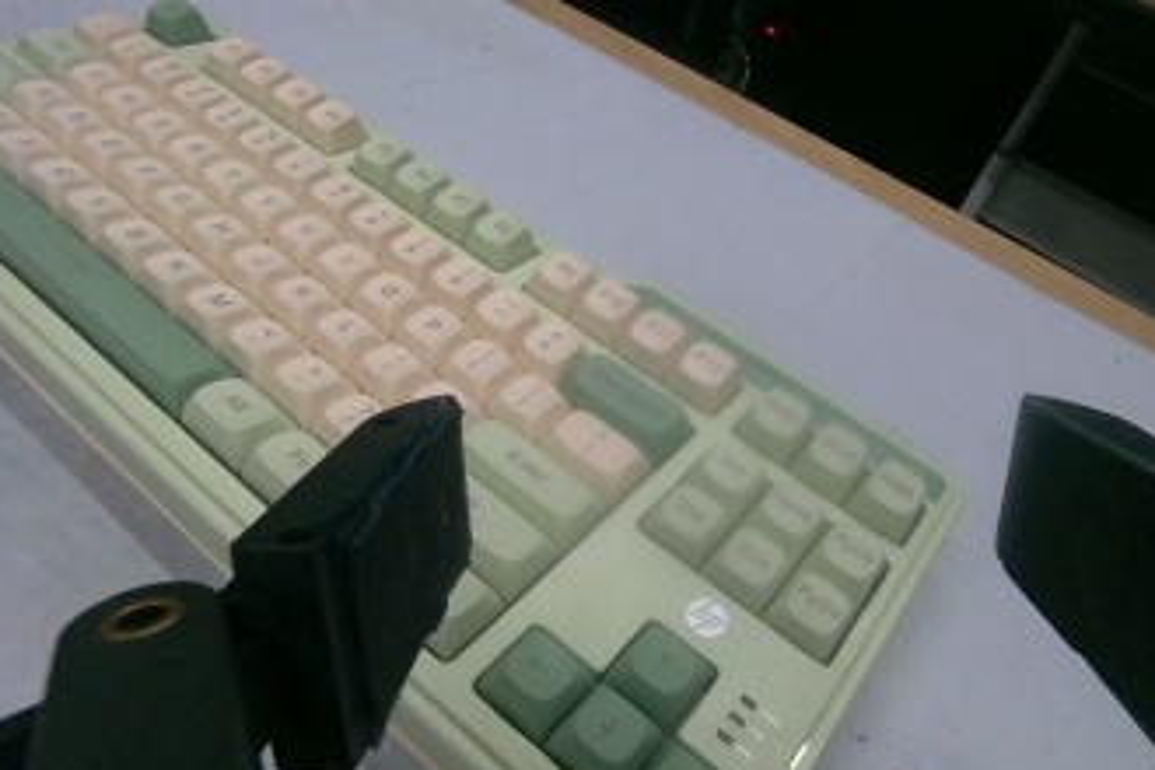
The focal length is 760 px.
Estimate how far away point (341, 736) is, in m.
0.07
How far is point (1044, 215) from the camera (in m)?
1.54
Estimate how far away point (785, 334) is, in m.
0.32
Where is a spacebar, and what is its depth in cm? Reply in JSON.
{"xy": [166, 362], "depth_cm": 18.8}
